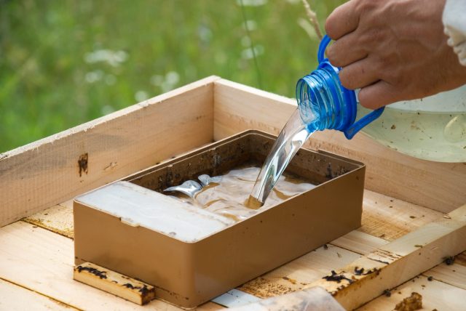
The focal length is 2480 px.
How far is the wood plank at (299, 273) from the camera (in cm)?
209.3
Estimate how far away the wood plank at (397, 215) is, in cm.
221.1
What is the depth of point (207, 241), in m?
2.061
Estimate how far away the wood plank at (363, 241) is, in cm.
215.2
